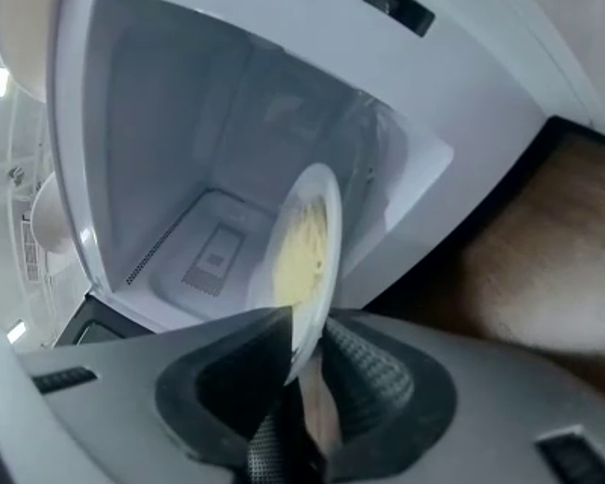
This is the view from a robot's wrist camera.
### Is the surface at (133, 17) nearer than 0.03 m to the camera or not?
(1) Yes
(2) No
(2)

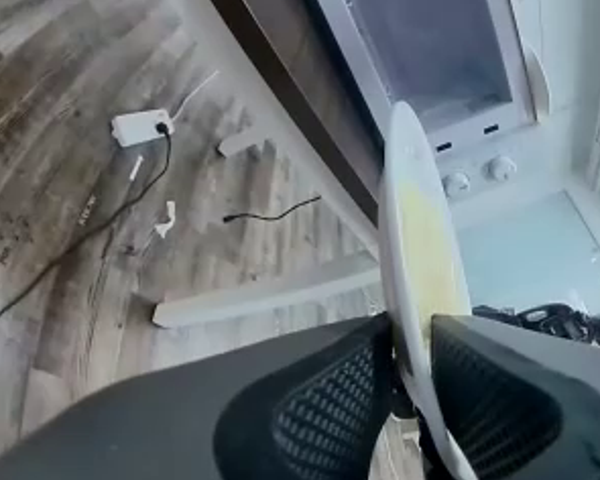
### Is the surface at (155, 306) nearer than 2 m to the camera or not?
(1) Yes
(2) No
(1)

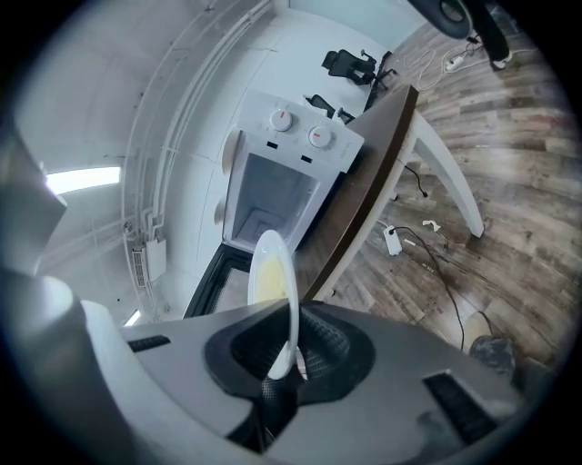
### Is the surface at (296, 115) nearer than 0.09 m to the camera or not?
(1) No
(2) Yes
(1)

